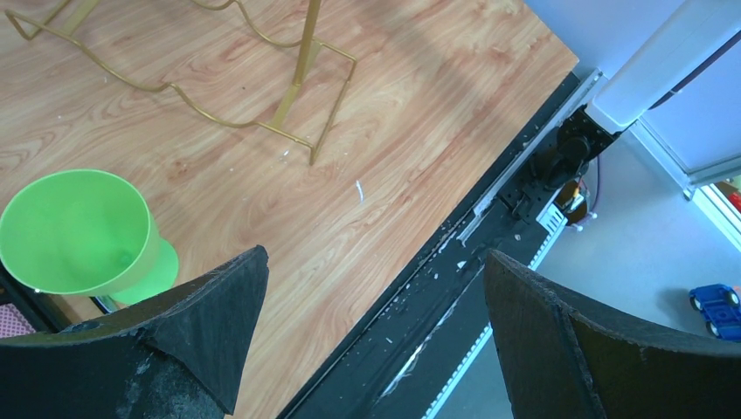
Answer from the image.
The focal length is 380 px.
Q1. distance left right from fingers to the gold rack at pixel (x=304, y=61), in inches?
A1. 3.2 in to the left

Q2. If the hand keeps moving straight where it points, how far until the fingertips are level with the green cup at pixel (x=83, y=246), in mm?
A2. 81 mm

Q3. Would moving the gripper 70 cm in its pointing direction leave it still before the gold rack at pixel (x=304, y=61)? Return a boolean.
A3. false

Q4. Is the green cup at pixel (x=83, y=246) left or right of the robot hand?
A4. left

